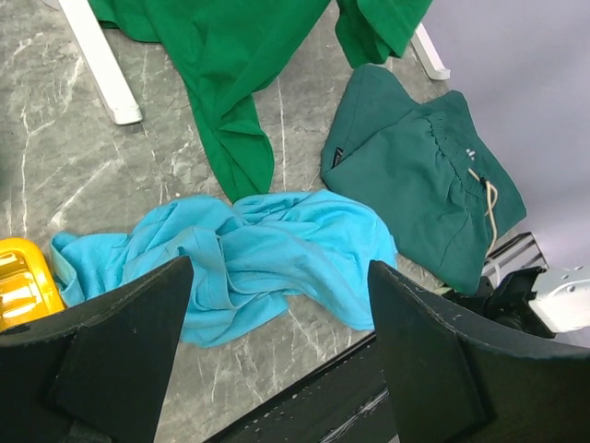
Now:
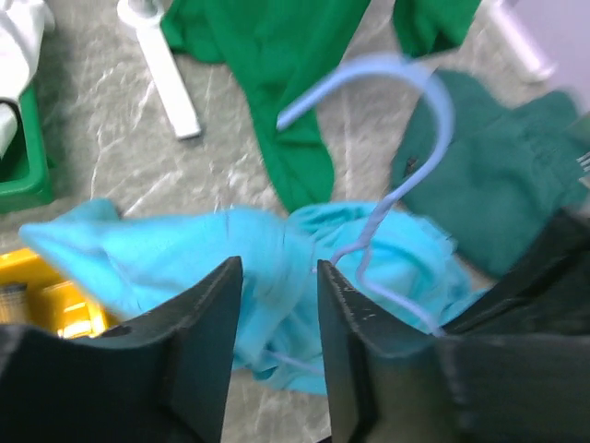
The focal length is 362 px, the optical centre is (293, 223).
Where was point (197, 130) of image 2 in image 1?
[139, 118]
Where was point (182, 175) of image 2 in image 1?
[123, 164]
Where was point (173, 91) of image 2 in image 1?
[109, 73]
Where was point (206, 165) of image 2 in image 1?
[149, 153]
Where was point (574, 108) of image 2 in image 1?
[466, 107]
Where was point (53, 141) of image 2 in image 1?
out of view
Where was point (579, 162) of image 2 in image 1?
[468, 153]
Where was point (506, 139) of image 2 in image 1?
[416, 134]
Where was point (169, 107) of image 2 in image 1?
[105, 90]
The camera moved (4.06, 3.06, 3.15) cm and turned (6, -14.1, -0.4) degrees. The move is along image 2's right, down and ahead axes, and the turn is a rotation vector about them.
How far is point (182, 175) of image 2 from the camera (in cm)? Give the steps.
In image 1: (123, 164)
Lens distortion: small
Corrected for the turn = (123, 164) rotated by (-6, 14.1, 0.4) degrees = (224, 205)
Shift in x = 224 - 182 = 42 px
Pixels from centre = 224 - 293 = -69 px
Depth = (focal length * move right - pixels from centre * move ahead) / shift = (362 * 4.06 - (-69) * 3.15) / 42 = (1469.72 - (-217.35)) / 42 = 1687.07 / 42 = 40.2 cm
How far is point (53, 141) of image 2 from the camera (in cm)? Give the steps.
In image 1: out of view, so can't triangulate
Depth ~ 38.9 cm
